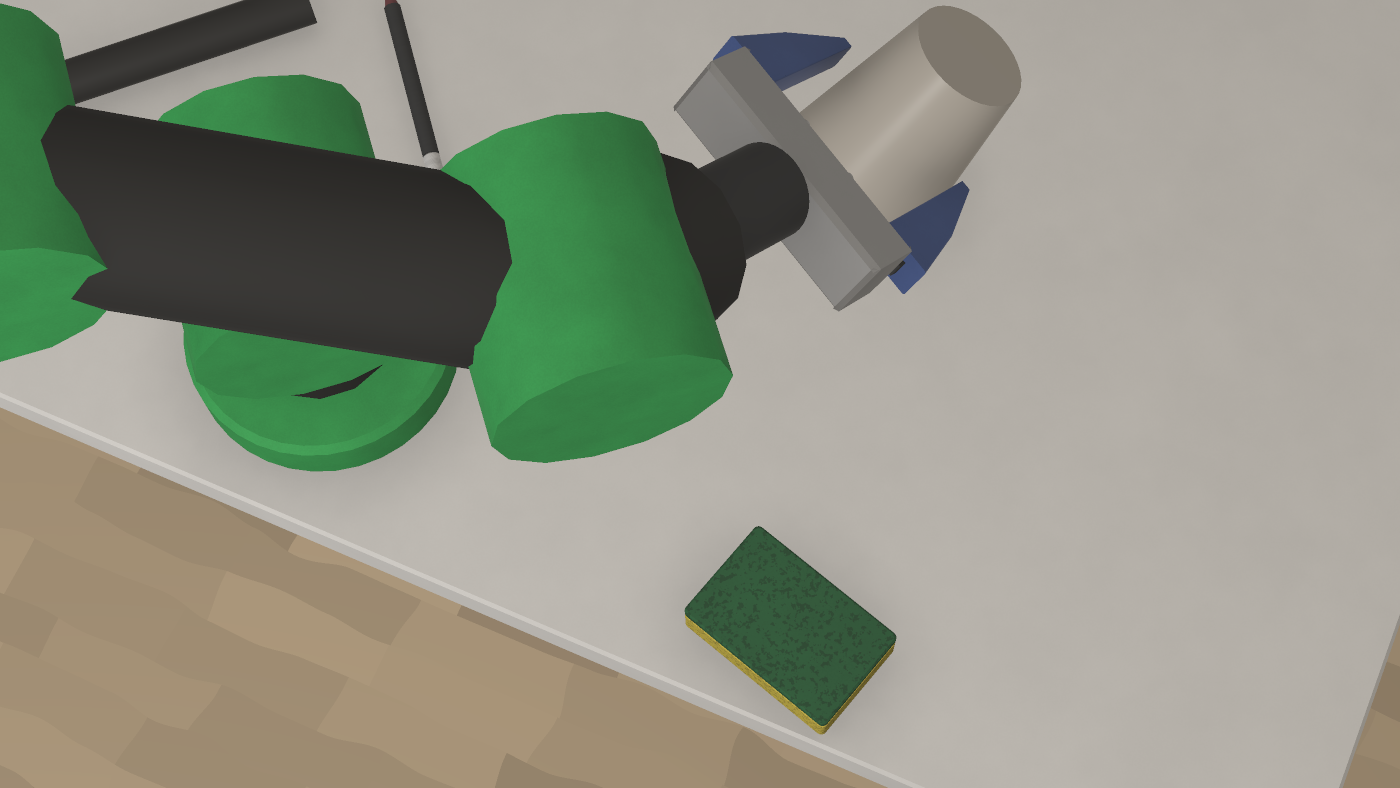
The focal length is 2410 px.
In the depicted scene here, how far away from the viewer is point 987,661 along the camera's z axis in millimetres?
1232

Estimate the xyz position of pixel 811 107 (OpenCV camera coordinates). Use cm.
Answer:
(5.9, -15.2, 127.3)

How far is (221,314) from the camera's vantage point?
1019mm

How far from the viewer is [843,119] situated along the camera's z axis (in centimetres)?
124.1

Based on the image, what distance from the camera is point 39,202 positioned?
97.5cm

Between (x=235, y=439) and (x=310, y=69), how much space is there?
0.737 feet

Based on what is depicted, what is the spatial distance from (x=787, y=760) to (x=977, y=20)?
101.3cm

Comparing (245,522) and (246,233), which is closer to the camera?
(246,233)

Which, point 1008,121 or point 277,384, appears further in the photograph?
point 1008,121

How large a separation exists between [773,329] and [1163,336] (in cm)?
20.9

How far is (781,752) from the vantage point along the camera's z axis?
2.113 m

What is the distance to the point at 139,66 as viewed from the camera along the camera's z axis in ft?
4.363

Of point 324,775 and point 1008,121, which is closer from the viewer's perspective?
point 1008,121

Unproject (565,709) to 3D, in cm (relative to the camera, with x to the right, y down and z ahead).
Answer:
(-11.9, 27.9, 212.9)

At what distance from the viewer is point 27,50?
100.9 cm

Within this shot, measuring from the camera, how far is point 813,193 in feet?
3.785

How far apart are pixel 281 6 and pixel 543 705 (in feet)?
3.076
